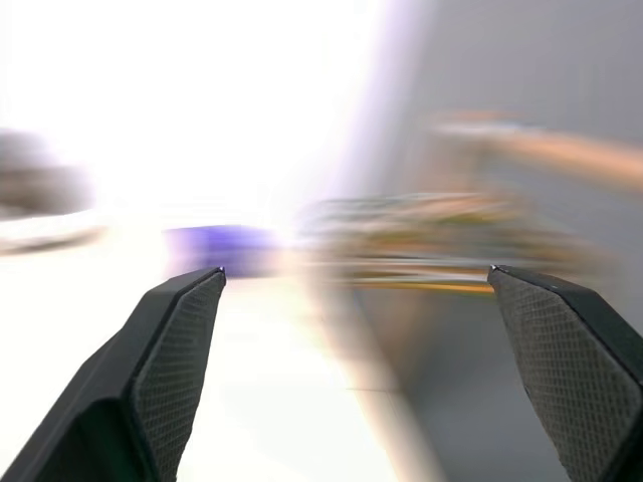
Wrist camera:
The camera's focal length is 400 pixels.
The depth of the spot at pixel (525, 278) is 8.9 centimetres.
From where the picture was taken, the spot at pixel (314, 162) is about 81.2 centimetres away.
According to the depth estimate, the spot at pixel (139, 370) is 6.1 centimetres from the camera.
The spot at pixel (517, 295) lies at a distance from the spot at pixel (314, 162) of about 74.3 centimetres.
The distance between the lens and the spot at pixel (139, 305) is 7.5 centimetres.
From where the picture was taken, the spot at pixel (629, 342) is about 6.4 centimetres away.
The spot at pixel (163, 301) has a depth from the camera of 7.4 centimetres.
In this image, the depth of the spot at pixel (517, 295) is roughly 9.1 centimetres.
